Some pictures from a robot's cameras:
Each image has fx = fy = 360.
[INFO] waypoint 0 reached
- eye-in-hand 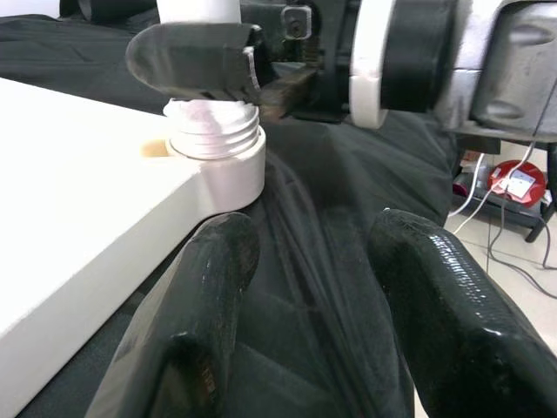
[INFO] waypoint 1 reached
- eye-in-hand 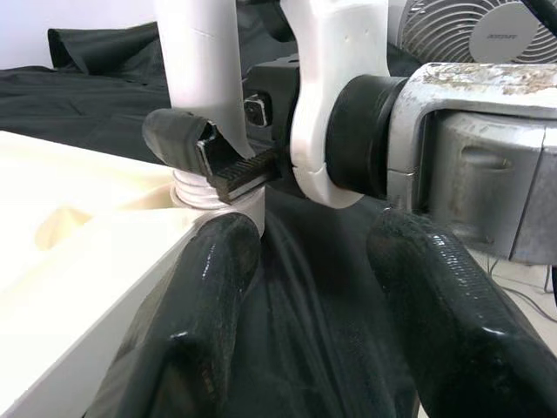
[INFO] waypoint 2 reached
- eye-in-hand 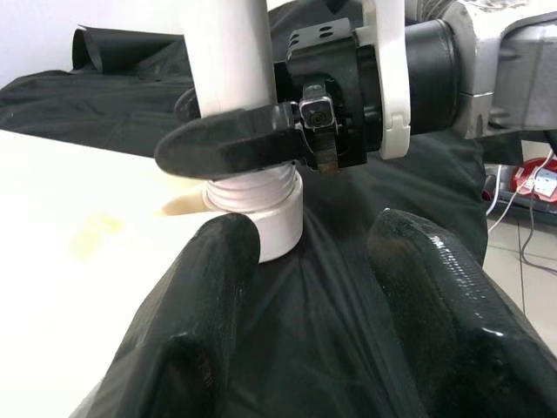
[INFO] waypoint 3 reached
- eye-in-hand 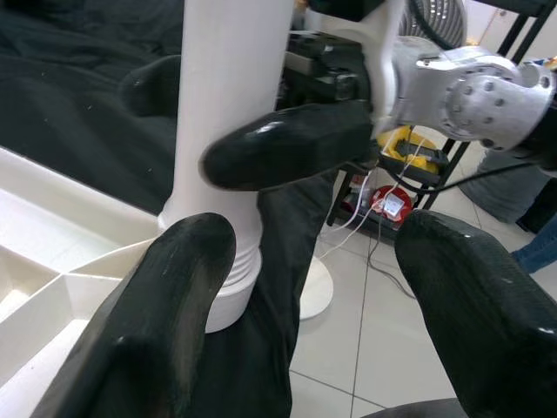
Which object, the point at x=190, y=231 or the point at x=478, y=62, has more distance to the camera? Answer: point at x=478, y=62
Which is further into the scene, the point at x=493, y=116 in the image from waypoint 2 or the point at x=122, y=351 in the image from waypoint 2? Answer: point at x=493, y=116 in the image from waypoint 2
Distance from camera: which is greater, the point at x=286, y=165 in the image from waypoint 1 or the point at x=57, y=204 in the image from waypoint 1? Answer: point at x=57, y=204 in the image from waypoint 1
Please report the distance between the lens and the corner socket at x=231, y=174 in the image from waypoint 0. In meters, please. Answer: 0.168
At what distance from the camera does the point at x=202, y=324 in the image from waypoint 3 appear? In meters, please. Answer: 0.079
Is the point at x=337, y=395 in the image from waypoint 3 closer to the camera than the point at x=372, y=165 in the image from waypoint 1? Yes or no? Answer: No.
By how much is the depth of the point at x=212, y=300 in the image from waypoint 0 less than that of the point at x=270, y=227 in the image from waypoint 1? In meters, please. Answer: 0.152
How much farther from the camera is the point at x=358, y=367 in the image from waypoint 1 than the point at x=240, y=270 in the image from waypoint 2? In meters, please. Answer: 0.062
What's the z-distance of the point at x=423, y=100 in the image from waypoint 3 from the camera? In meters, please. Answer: 0.216
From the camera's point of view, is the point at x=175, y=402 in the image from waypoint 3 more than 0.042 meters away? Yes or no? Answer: Yes.
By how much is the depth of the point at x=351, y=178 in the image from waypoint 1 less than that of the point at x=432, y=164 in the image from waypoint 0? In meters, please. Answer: 0.121
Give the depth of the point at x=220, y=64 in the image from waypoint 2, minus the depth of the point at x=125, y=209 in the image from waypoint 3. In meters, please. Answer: -0.091
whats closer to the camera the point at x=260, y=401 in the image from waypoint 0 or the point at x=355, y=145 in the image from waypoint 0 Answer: point at x=260, y=401 in the image from waypoint 0
